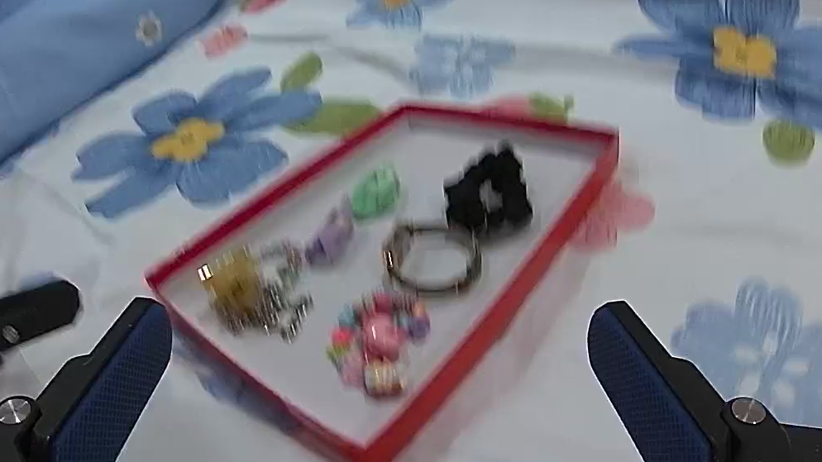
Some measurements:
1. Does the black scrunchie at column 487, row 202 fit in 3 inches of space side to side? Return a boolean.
true
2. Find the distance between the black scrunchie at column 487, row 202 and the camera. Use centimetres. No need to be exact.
34
